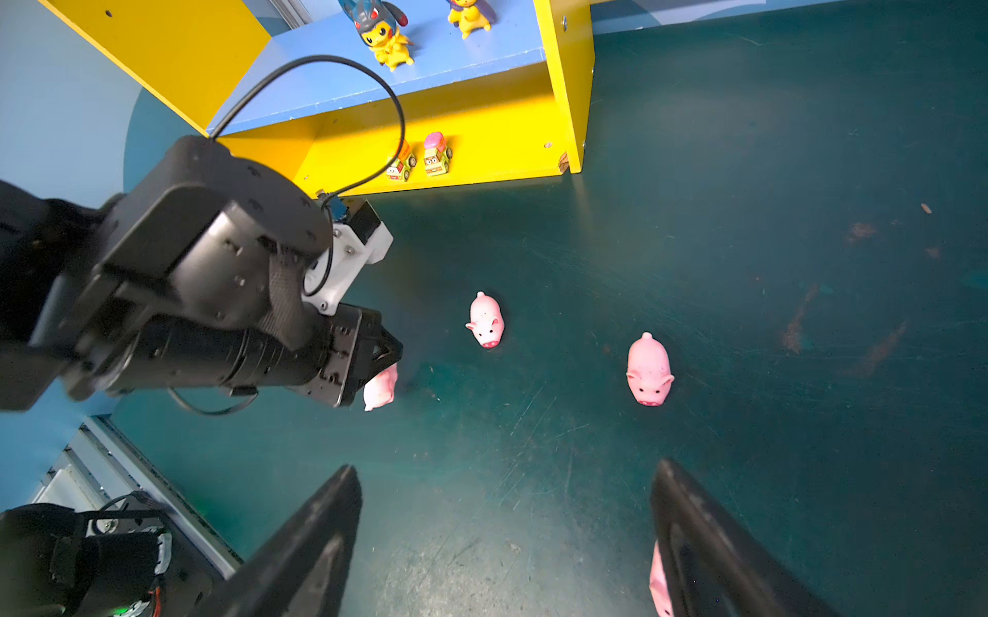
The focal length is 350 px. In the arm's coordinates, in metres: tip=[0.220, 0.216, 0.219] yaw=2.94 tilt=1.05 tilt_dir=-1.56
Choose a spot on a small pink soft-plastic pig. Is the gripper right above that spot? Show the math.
Small pink soft-plastic pig: pixel (650, 380)
Where the gripper would land: (590, 505)
Gap right in the image ≈ 0.058 m
Gap up in the image ≈ 0.078 m
Image right, in the arm's axes = (cos(yaw), sin(yaw)) = (cos(2.94), sin(2.94)) = (-0.980, 0.200)
Image up, in the arm's axes = (-sin(yaw), cos(yaw)) = (-0.200, -0.980)
Move = gap right × image right + gap up × image up = 0.058 × (-0.980, 0.200) + 0.078 × (-0.200, -0.980) = (-0.072, -0.065) m
Target = tip + move = (0.220, 0.216) + (-0.072, -0.065) = (0.148, 0.151) m
Length of the move = √((-0.072)² + (-0.065)²) = 0.097 m
Lined up (within 0.02 m)? 0.097 ≥ 0.02, so no
